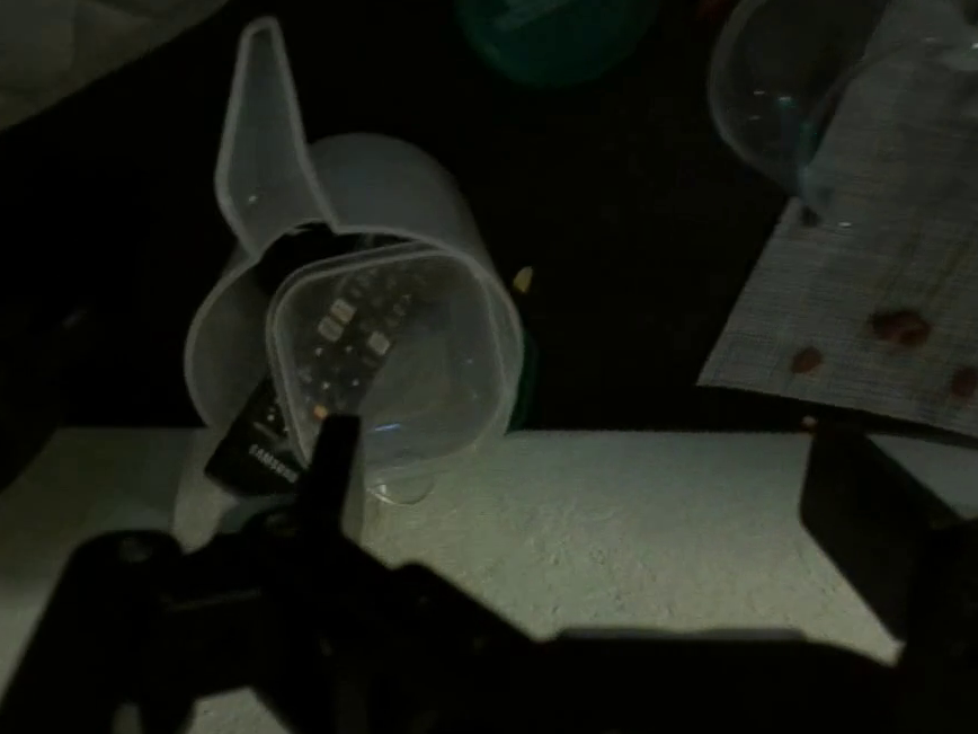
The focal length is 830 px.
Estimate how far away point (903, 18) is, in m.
0.36
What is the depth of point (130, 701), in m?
0.08
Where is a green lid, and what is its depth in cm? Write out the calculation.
Position in the image: (558, 10)
Edge pixels: (460, 19), (654, 19)
Apparent size = 654 - 460 = 194 px
Actual size: about 8.3 cm
Depth = focal length * actual size / apparent size = 830 * 8.3 / 194 = 35.5 cm
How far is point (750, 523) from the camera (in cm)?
45.6
